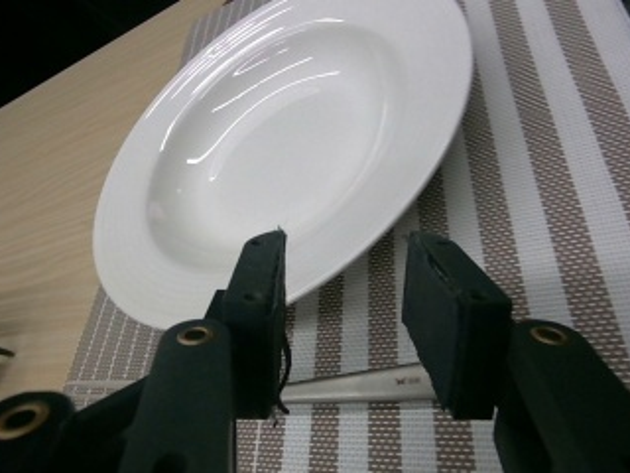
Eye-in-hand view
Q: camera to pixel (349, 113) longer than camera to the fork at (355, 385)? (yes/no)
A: yes
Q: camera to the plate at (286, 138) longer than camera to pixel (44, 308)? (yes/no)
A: no
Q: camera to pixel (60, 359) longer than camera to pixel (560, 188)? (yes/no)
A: yes
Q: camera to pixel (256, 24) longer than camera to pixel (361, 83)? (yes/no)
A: yes
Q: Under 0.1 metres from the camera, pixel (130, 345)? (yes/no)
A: no
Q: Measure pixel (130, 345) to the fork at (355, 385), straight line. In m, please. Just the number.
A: 0.138
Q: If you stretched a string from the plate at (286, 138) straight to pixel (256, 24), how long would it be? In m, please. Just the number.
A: 0.086
